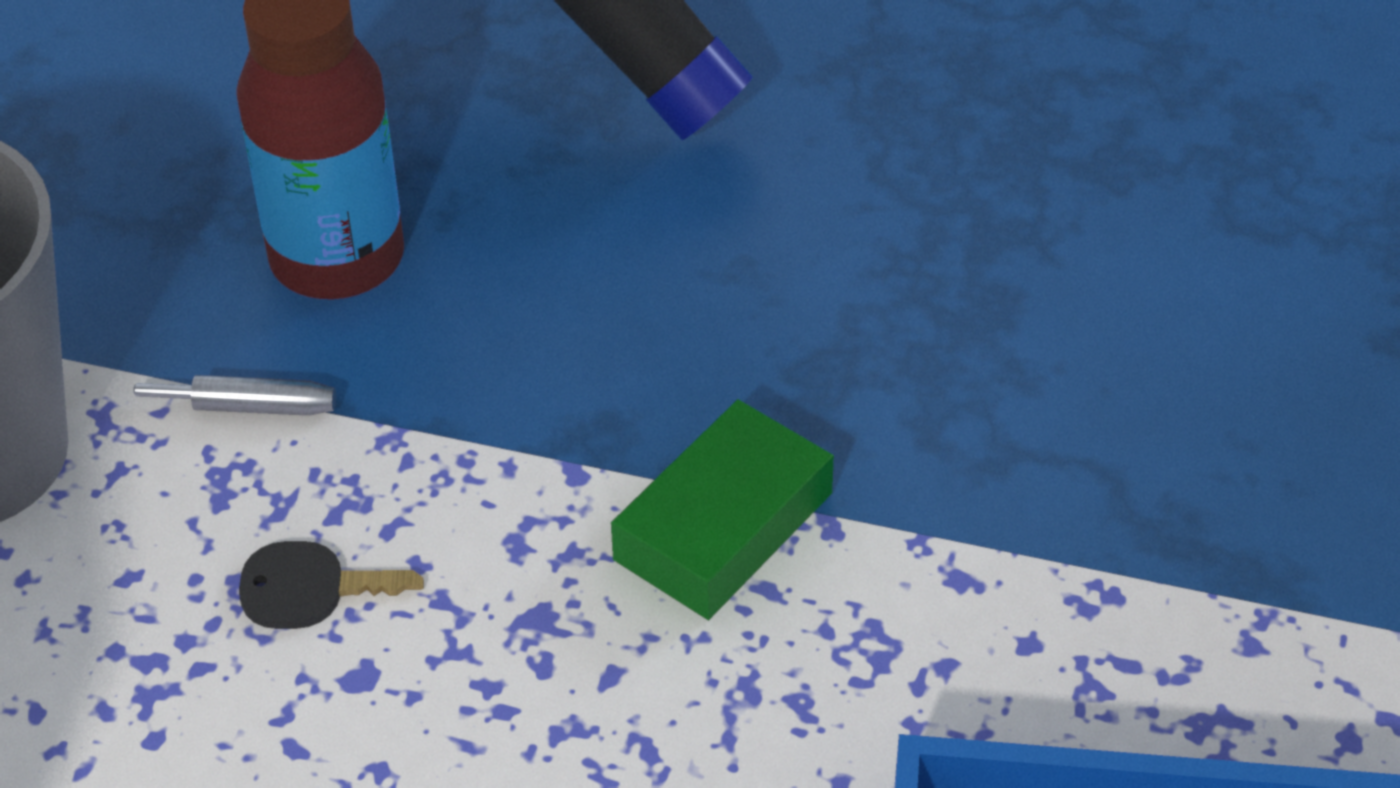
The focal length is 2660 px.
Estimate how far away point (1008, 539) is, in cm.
74.6
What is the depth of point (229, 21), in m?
0.893
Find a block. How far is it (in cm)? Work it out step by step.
Position in the image: (722, 508)
Edge pixels: (649, 582), (794, 432)
Apparent size = sqrt((794 - 649)**2 + (582 - 432)**2) = 209 px
Actual size ~ 6.0 cm
Depth = focal length * actual size / apparent size = 2660 * 6.0 / 209 = 76.4 cm
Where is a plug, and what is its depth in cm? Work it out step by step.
Position in the image: (248, 395)
Edge pixels: (133, 389), (335, 399)
Apparent size = sqrt((335 - 133)**2 + (399 - 389)**2) = 202 px
Actual size ~ 6.0 cm
Depth = focal length * actual size / apparent size = 2660 * 6.0 / 202 = 79.0 cm
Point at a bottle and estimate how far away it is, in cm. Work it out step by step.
Position in the image: (319, 149)
Edge pixels: (248, 155), (389, 135)
Apparent size = sqrt((389 - 248)**2 + (155 - 135)**2) = 142 px
Actual size ~ 4.1 cm
Depth = focal length * actual size / apparent size = 2660 * 4.1 / 142 = 76.8 cm
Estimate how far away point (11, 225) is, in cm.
73.7
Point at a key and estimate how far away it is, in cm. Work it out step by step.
Position in the image: (308, 584)
Edge pixels: (239, 585), (423, 585)
Apparent size = 423 - 239 = 184 px
Actual size ~ 5.1 cm
Depth = focal length * actual size / apparent size = 2660 * 5.1 / 184 = 73.7 cm
